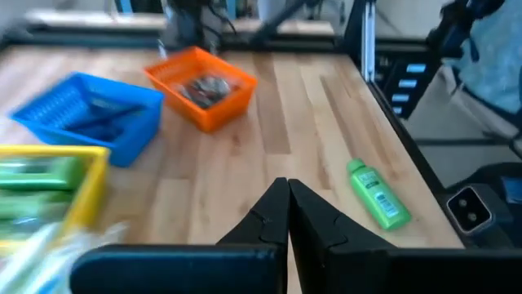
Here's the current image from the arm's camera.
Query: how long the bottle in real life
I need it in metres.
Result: 0.096 metres
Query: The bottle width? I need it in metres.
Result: 0.037 metres
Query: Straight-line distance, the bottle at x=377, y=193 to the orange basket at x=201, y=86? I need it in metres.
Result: 0.299 metres
